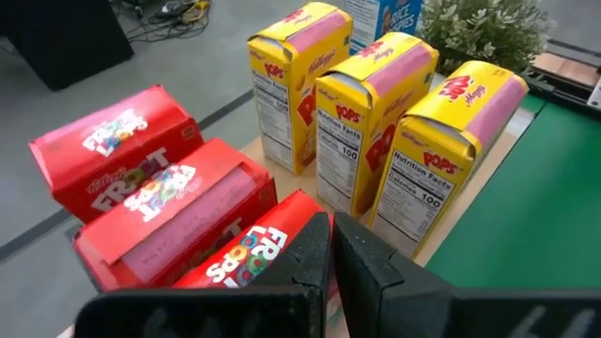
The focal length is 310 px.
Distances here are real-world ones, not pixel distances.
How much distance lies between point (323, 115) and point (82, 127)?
0.427 ft

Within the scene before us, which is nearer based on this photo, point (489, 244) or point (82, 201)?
point (82, 201)

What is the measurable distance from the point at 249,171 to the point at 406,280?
8.4cm

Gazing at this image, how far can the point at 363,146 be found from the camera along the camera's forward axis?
18.3cm

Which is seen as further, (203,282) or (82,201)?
(82,201)

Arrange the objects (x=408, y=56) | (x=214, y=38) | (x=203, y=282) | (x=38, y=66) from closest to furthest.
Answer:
(x=203, y=282) → (x=408, y=56) → (x=38, y=66) → (x=214, y=38)

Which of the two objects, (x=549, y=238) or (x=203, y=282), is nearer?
(x=203, y=282)

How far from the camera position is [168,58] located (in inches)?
87.34

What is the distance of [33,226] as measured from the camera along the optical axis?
55.28 inches

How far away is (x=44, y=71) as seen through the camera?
6.202ft

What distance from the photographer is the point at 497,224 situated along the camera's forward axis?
40.7 centimetres

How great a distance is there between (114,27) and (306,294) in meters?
2.552

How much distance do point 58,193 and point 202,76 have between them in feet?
6.961

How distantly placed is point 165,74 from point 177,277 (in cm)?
229.2

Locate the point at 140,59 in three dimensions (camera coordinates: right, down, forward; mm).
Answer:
(-1197, -827, 2219)

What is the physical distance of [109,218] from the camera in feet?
0.377

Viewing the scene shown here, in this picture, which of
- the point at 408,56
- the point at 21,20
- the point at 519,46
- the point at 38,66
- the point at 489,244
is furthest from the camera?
the point at 38,66

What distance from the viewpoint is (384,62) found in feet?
0.564

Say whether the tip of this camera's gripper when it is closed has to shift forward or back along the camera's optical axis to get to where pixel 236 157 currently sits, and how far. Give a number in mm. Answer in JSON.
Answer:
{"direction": "forward", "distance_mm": 23}

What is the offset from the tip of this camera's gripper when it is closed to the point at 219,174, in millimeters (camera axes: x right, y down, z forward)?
(-45, -18, 18)

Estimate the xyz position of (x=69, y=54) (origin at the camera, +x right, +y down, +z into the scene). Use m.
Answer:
(-1.500, -0.751, 1.928)

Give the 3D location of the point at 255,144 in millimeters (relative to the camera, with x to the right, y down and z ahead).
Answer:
(-48, -28, 307)

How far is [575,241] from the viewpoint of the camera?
38.9 centimetres

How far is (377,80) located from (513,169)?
0.414 m

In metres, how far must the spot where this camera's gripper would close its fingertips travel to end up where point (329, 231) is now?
0.021

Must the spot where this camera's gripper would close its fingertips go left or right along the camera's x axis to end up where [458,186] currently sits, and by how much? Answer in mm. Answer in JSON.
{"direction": "right", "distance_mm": 67}

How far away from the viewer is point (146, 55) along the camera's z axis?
2253 millimetres
